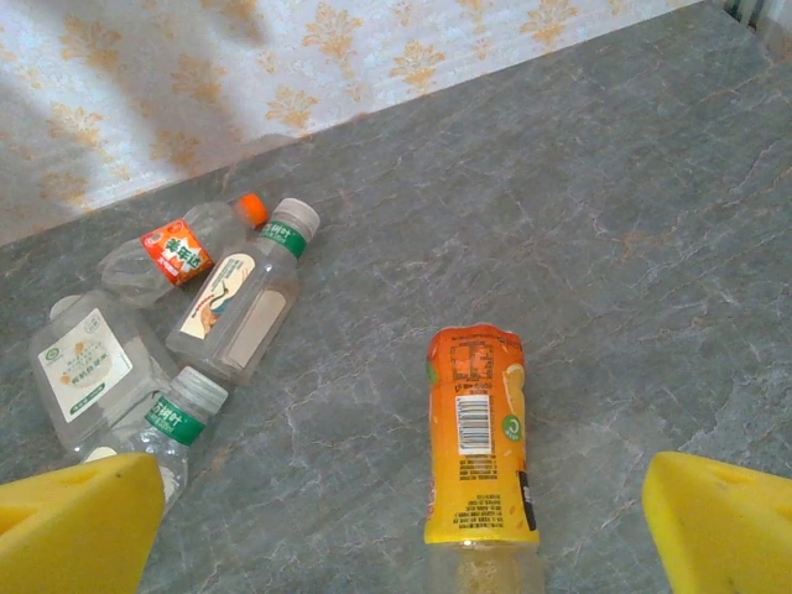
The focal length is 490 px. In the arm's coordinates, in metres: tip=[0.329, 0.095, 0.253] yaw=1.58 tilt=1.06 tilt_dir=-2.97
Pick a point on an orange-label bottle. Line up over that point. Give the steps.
Orange-label bottle: pixel (480, 434)
Where the gripper would land: (503, 557)
Gap right in the picture ≈ -0.004 m
Gap up in the picture ≈ 0.060 m
Picture right, in the arm's axes = (cos(yaw), sin(yaw)) = (cos(1.58), sin(1.58)) = (-0.009, 1.000)
Picture up, in the arm's axes = (-sin(yaw), cos(yaw)) = (-1.000, -0.009)
Move = gap right × picture right + gap up × picture up = -0.004 × (-0.009, 1.000) + 0.060 × (-1.000, -0.009) = (-0.060, -0.005) m
Goal = tip + move = (0.329, 0.095) + (-0.060, -0.005) = (0.269, 0.090) m
Distance to move = √((-0.060)² + (-0.005)²) = 0.060 m
Already lined up (within 0.02 m)? 0.060 ≥ 0.02, so no
